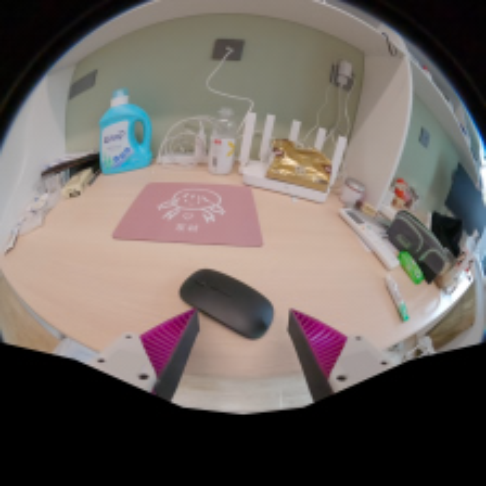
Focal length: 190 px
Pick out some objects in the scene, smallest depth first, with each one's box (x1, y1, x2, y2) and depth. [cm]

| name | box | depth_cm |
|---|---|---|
| black computer mouse | [180, 269, 273, 338] | 19.8 |
| white remote control | [338, 208, 399, 269] | 32.3 |
| pink mouse pad | [113, 182, 263, 247] | 33.6 |
| clear plastic bottle | [208, 106, 236, 174] | 41.0 |
| gold foil package | [267, 139, 332, 191] | 41.4 |
| blue detergent bottle | [100, 89, 152, 174] | 42.3 |
| small glass jar | [341, 178, 364, 206] | 44.1 |
| white wifi router | [239, 113, 347, 202] | 45.3 |

